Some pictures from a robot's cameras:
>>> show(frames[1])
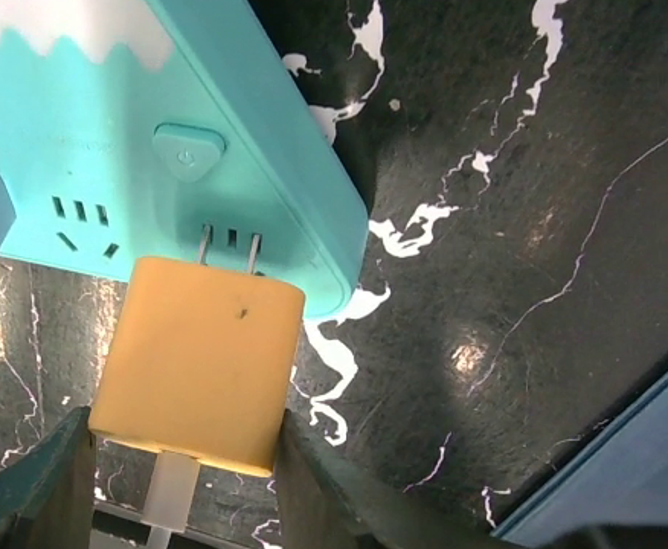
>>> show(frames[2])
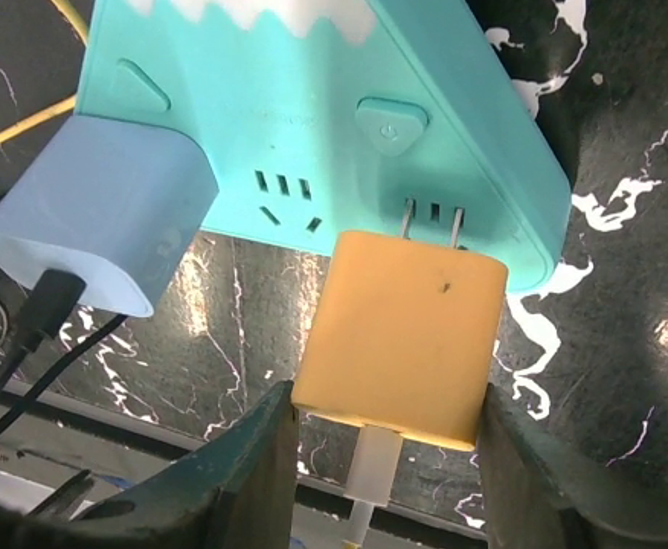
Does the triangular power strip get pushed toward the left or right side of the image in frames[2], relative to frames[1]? right
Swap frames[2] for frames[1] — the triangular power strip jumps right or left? left
